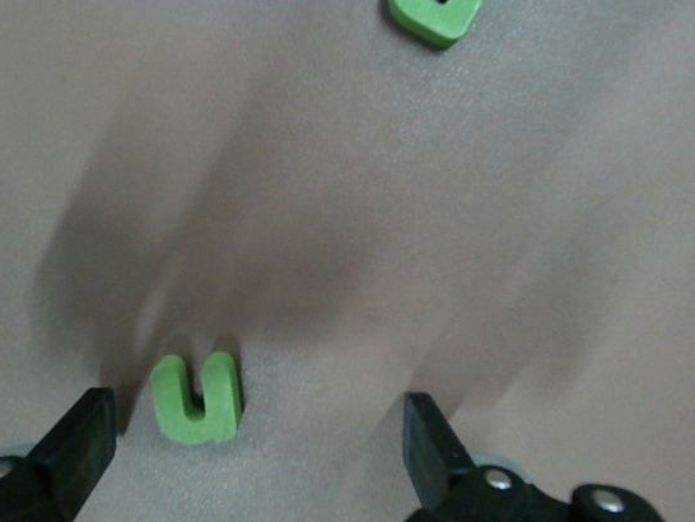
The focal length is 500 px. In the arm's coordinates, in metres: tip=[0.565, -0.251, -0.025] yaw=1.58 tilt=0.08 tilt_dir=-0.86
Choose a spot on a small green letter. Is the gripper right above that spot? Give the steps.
Small green letter: pixel (187, 424)
Where the gripper would land: (260, 416)
Error right in the image ~ -0.017 m
Error up in the image ~ 0.012 m
Image right, in the arm's axes = (cos(yaw), sin(yaw)) = (cos(1.58), sin(1.58)) = (-0.009, 1.000)
Image up, in the arm's axes = (-sin(yaw), cos(yaw)) = (-1.000, -0.009)
Move = error right * image right + error up * image up = -0.017 * (-0.009, 1.000) + 0.012 * (-1.000, -0.009) = (-0.012, -0.017) m
New position = tip + move = (0.565, -0.251) + (-0.012, -0.017) = (0.553, -0.268) m
Distance to move = sqrt((-0.012)**2 + (-0.017)**2) = 0.021 m
Lined up (within 0.02 m)? 0.021 >= 0.02, so no
